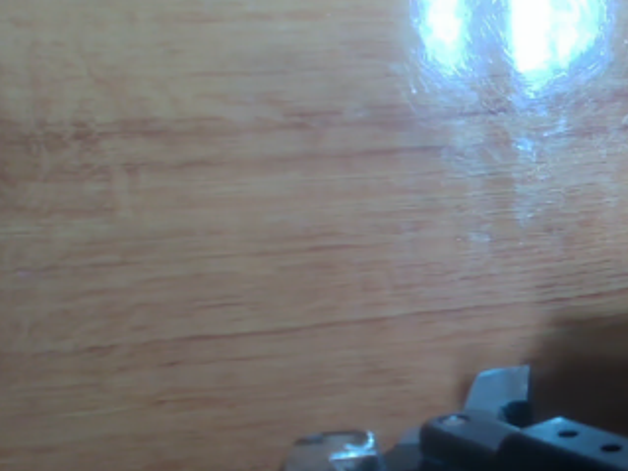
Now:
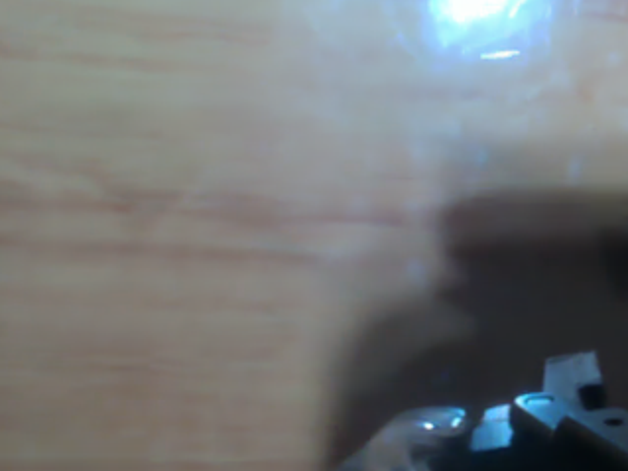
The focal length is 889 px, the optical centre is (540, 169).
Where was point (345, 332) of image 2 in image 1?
[478, 204]
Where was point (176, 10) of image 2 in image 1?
out of view
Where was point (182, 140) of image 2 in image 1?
[336, 69]
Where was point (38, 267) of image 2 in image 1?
[239, 180]
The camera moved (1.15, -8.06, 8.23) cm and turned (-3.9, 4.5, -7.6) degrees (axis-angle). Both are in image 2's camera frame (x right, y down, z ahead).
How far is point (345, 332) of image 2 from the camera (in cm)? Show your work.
In image 1: (478, 204)
Lens distortion: small
With the camera's turn undone = (478, 204) rotated by (3.9, -4.5, 7.6) degrees = (407, 130)
Shift in y = 130 − 332 = -202 px
Pixels from centre = 130 − 169 = -39 px
Depth = (focal length × move down − pixels from centre × move ahead) / shift = (889 × (-8.06) − (-39) × 8.23) / (-202) = (-7165.34 − (-320.97)) / (-202) = -6844.37 / (-202) = 33.9 cm
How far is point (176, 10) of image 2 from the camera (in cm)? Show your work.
In image 1: out of view, so can't triangulate
Depth ≈ 32.7 cm
